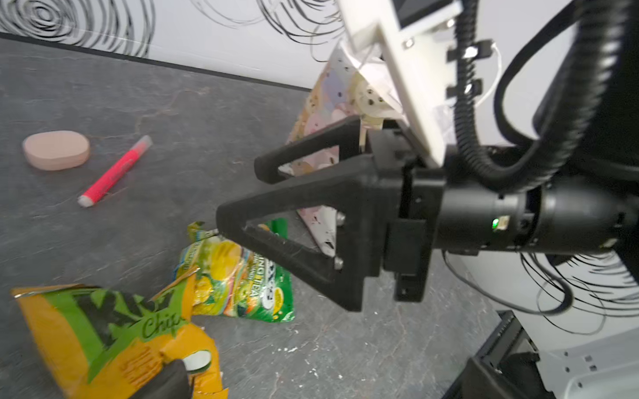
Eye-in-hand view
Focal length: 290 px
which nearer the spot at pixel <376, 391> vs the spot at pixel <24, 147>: spot at pixel <24, 147>
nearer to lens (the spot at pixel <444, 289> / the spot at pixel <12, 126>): spot at pixel <12, 126>
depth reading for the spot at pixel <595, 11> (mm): 74
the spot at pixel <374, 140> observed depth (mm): 150
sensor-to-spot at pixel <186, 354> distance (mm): 264
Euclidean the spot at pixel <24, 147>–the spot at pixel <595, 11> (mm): 484
